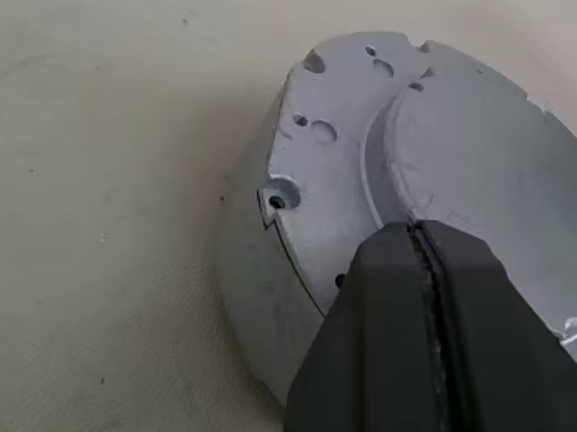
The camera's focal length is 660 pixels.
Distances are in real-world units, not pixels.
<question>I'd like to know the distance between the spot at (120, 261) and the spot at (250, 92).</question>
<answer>6.2 centimeters</answer>
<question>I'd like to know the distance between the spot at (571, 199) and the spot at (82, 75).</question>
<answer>10.9 centimeters</answer>
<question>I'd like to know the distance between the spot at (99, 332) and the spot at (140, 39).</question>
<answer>7.8 centimeters</answer>
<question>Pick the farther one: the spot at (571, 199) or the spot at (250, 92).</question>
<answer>the spot at (250, 92)</answer>
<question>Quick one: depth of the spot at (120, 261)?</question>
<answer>12.8 centimeters</answer>
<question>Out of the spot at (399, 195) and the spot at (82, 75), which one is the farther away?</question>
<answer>the spot at (82, 75)</answer>
